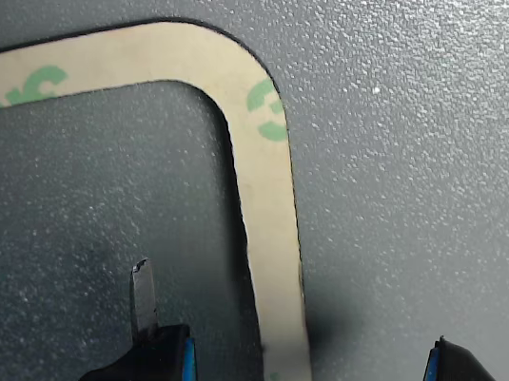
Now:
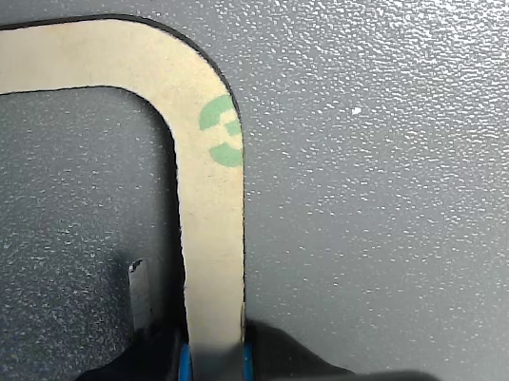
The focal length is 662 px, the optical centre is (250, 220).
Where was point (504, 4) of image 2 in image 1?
[503, 2]
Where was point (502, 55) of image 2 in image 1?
[501, 46]
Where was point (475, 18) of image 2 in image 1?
[478, 13]
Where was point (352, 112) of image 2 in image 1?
[372, 91]
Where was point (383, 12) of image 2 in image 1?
[400, 6]
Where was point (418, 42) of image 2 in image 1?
[429, 32]
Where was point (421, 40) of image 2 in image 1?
[432, 31]
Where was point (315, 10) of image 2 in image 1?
[342, 2]
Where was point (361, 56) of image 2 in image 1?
[380, 43]
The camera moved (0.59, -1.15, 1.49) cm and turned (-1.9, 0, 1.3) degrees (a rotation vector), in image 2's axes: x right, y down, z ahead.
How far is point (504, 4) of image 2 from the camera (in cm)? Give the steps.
Same point in image 1: (503, 2)
Lens distortion: too large to triangulate
Estimated depth ≈ 9.9 cm
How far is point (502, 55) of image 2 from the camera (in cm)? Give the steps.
Same point in image 1: (501, 46)
Lens distortion: too large to triangulate
Estimated depth ≈ 10.3 cm
